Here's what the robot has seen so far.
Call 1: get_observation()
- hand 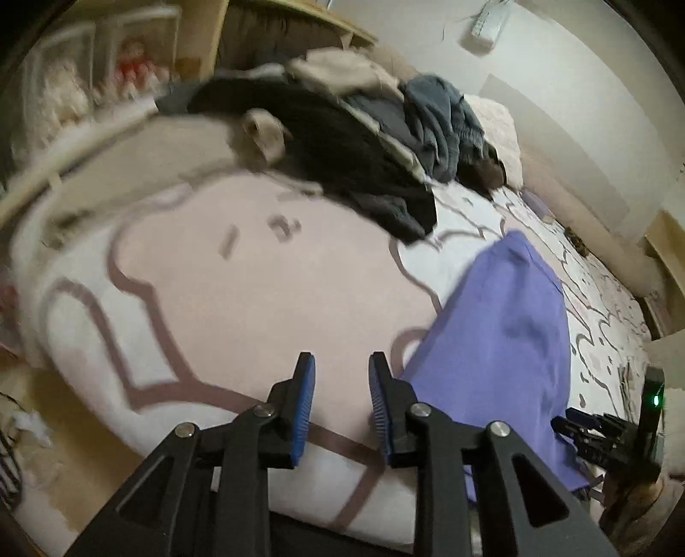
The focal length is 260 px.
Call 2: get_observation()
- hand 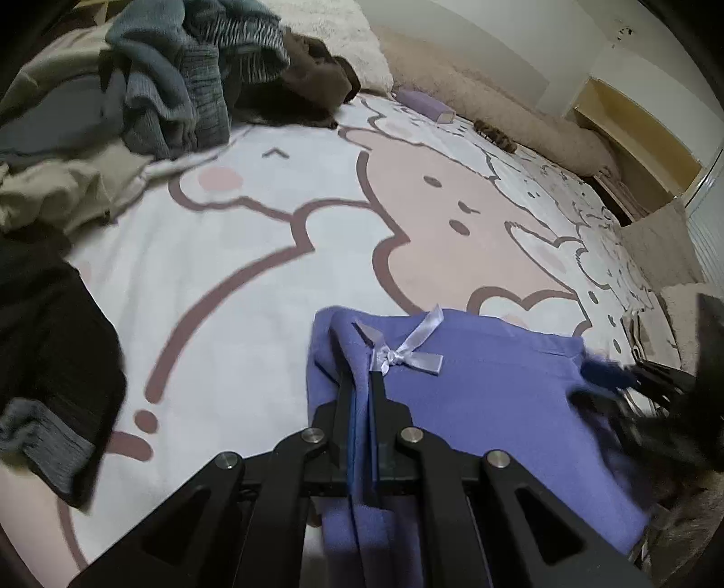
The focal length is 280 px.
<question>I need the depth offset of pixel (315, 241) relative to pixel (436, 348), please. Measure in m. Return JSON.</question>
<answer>{"answer_m": 0.035}</answer>
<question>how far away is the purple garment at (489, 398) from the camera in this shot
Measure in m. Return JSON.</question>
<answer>{"answer_m": 0.150}</answer>
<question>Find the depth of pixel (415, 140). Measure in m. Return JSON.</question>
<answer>{"answer_m": 0.382}</answer>
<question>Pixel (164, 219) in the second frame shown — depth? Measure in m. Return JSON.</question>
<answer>{"answer_m": 0.165}</answer>
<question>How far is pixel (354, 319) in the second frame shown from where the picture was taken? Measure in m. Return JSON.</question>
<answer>{"answer_m": 0.147}</answer>
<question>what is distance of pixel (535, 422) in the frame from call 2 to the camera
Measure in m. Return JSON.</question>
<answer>{"answer_m": 0.150}</answer>
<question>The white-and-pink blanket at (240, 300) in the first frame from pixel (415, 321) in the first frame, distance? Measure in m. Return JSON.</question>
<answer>{"answer_m": 0.146}</answer>
